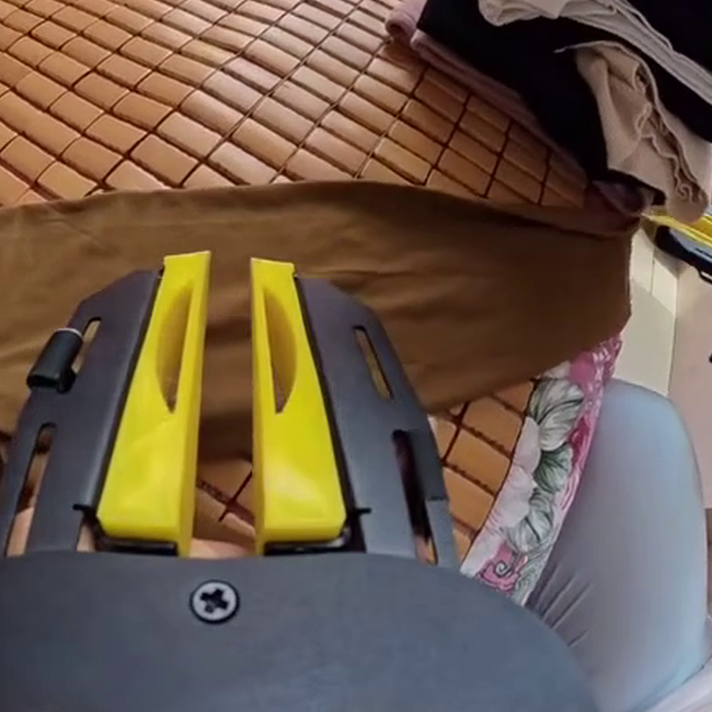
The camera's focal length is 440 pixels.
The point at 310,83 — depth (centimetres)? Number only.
27.5
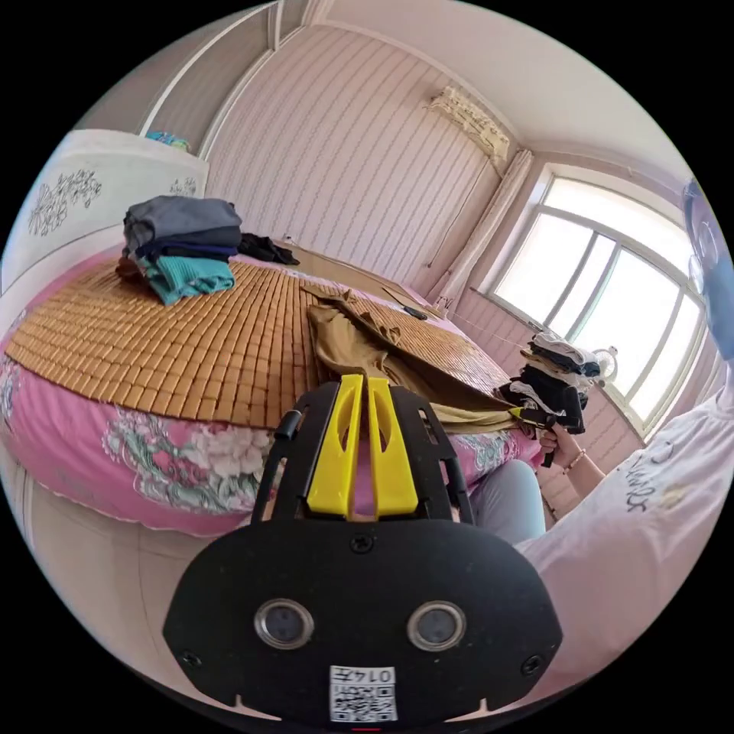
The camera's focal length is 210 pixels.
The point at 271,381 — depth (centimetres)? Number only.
37.5
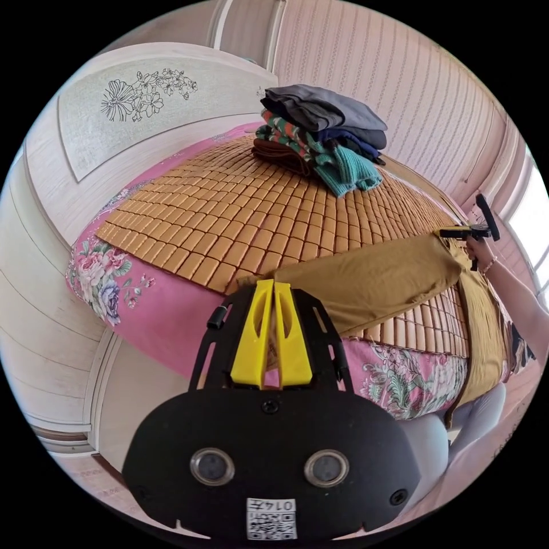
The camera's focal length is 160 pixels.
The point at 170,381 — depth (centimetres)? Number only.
13.6
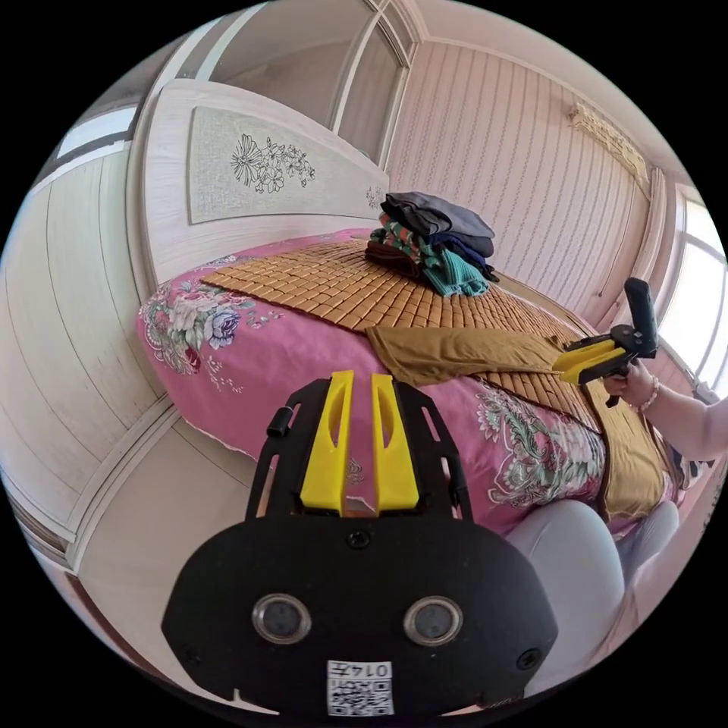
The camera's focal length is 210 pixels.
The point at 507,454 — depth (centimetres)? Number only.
22.4
